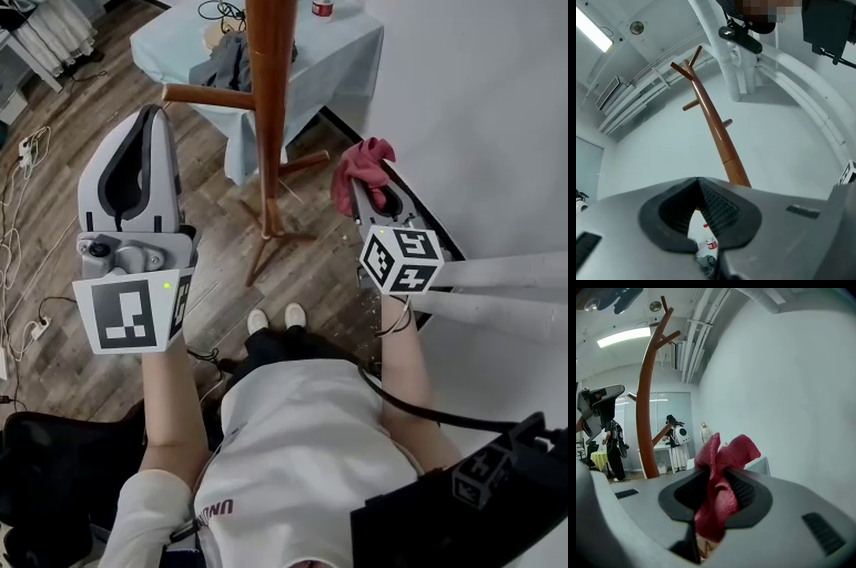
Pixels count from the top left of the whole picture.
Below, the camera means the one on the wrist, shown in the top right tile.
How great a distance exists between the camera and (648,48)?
1.044m

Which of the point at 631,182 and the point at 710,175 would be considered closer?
the point at 710,175

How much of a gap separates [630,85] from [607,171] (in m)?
1.799

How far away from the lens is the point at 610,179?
4.376ft

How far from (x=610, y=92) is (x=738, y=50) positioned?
1.981 m

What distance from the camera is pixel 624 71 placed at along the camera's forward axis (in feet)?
3.811

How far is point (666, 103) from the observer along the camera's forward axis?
1619 mm

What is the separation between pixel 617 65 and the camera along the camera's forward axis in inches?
39.95

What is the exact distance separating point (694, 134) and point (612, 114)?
1.723 metres

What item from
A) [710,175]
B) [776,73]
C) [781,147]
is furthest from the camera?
[710,175]

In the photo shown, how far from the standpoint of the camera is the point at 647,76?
117.5 centimetres

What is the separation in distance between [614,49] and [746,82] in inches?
76.50

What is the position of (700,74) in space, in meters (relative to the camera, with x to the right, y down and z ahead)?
(-0.255, -1.204, 1.620)

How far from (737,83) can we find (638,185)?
1.810 m

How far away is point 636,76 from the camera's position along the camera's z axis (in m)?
1.237

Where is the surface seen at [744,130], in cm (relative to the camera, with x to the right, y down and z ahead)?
(27.8, -8.5, 98.5)

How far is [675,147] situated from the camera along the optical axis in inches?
46.64

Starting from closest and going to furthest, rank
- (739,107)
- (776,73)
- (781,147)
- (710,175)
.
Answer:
(776,73), (781,147), (710,175), (739,107)

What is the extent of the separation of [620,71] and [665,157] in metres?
1.888

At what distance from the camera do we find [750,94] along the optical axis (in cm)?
110.4

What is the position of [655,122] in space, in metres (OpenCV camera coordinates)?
(-1.043, -0.297, 1.526)

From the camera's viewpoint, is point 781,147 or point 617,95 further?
point 617,95

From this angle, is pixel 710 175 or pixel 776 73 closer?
pixel 776 73
